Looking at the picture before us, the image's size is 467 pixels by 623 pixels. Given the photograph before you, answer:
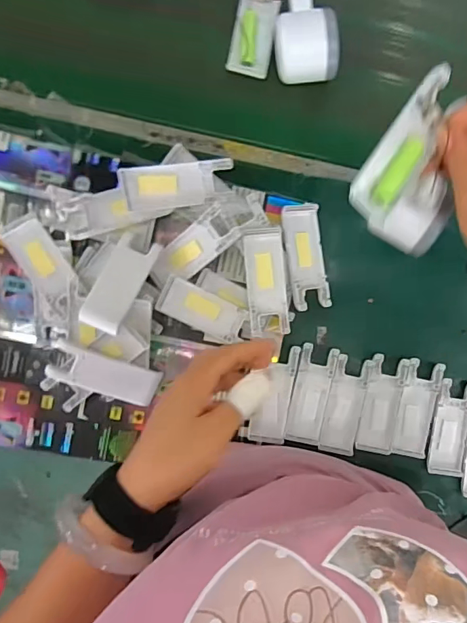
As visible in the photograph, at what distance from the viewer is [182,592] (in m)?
0.20

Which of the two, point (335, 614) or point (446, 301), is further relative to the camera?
point (446, 301)

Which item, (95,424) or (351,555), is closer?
(351,555)

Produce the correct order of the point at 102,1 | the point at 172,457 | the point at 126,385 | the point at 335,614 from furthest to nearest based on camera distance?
1. the point at 102,1
2. the point at 126,385
3. the point at 172,457
4. the point at 335,614

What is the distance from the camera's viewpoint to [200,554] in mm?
221

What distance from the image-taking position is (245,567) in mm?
209

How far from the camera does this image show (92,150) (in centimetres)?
51.8

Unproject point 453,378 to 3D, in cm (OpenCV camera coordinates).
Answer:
(24.6, 7.5, 49.2)

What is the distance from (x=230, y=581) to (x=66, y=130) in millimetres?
464

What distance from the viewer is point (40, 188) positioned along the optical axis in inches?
19.90

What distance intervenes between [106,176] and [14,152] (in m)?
0.09

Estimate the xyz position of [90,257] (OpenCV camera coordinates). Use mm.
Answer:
(-141, -50, 511)

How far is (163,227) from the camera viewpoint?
0.51 m

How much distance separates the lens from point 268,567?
20.9 cm

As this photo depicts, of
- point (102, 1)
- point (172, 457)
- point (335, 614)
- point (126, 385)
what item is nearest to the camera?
point (335, 614)

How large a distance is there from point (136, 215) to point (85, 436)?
233mm

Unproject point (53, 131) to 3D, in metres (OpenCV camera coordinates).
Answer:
(-0.174, -0.174, 0.519)

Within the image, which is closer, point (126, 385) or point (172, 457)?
point (172, 457)

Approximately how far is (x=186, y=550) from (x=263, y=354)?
173 millimetres

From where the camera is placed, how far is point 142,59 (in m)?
0.55

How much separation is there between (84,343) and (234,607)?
0.34m

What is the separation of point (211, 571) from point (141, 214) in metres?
0.35

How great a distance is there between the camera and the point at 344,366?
0.49 m
